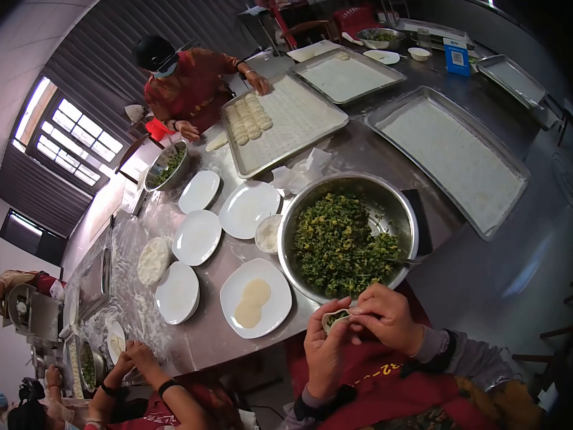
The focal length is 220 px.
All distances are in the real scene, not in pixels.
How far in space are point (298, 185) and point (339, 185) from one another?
11.2 centimetres

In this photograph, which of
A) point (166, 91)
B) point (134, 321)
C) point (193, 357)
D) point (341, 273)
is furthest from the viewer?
point (166, 91)

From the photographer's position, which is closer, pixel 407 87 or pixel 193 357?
pixel 193 357

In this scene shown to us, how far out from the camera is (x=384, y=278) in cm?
40.2

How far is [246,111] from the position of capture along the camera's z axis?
2.854ft

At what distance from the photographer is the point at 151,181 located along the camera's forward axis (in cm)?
87.9

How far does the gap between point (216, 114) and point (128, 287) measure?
896mm

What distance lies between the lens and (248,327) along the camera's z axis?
461 mm

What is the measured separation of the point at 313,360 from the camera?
26.6 cm

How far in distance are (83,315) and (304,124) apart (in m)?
1.475

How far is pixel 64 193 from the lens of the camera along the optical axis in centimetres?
217.5

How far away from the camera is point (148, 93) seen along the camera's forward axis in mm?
801

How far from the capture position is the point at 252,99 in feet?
2.921

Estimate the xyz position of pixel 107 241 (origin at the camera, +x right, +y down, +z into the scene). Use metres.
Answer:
(-0.998, 0.129, 0.934)

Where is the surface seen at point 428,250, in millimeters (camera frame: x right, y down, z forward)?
(313, 70, 407)

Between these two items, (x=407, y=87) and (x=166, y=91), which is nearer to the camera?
(x=407, y=87)

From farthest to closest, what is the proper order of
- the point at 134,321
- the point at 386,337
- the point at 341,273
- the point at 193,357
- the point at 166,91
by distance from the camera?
the point at 166,91 → the point at 134,321 → the point at 193,357 → the point at 341,273 → the point at 386,337

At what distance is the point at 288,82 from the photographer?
2.894 ft

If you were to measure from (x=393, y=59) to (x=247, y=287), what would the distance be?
1.089 metres

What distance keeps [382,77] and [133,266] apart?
50.02 inches

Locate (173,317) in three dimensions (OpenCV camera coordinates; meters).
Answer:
(-0.316, 0.286, 0.517)

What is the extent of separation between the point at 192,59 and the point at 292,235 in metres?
0.950

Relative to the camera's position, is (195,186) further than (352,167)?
Yes
